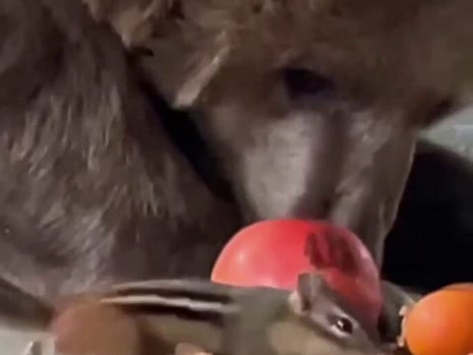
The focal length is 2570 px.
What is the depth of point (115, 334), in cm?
103.5
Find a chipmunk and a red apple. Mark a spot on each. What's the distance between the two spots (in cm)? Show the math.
Chipmunk: at (207, 326), depth ≈ 104.1 cm
Red apple: at (301, 255), depth ≈ 112.2 cm
Gap in the image plane ≈ 5.4 cm
Depth gap = 112.2 - 104.1 = 8.1 cm
Total distance = sqrt(gap in the image plane^2 + depth gap^2) = sqrt(5.4^2 + 8.1^2) = 9.7 cm
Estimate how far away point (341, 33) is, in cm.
120.3
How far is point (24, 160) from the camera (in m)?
1.196
